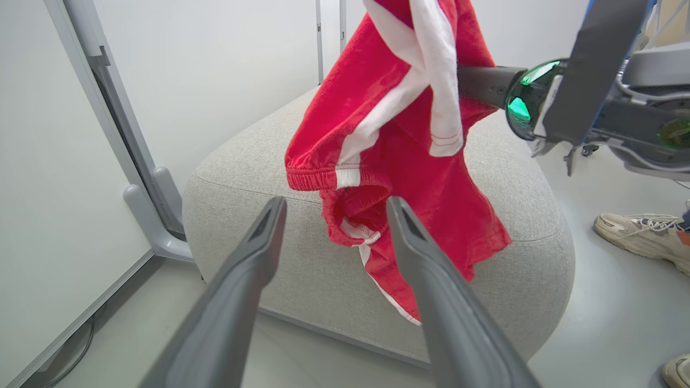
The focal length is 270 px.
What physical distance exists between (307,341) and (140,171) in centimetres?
50.8

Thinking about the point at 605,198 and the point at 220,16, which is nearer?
the point at 220,16

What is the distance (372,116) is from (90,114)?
21.87 inches

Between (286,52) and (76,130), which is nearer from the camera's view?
(76,130)

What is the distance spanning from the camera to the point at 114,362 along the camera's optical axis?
18.57 inches

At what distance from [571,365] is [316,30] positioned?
1502mm

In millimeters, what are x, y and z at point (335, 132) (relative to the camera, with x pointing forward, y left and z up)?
(166, 5, 34)

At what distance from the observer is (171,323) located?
540 mm

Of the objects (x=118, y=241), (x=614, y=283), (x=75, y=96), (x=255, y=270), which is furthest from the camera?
(x=614, y=283)

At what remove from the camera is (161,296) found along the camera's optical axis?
0.595 m

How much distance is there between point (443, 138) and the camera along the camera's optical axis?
0.556 ft

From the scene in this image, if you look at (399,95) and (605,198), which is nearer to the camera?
(399,95)

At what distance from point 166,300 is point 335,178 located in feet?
2.057

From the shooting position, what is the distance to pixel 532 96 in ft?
0.479

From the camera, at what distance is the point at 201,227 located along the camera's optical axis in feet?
1.279

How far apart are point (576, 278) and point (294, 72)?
1188mm

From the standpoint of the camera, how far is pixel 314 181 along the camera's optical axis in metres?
0.181

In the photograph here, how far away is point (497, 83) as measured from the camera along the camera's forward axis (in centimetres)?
16.3

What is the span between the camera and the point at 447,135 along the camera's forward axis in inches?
6.56

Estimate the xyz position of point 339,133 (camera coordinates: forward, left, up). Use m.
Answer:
(0.166, 0.003, 0.033)

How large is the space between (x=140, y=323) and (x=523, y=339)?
2.263 ft

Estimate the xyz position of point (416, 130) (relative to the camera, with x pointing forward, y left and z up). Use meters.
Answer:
(0.194, -0.054, 0.041)

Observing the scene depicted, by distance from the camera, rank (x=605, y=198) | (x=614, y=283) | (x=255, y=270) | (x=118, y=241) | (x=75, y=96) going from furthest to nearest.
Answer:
(x=605, y=198), (x=614, y=283), (x=118, y=241), (x=75, y=96), (x=255, y=270)
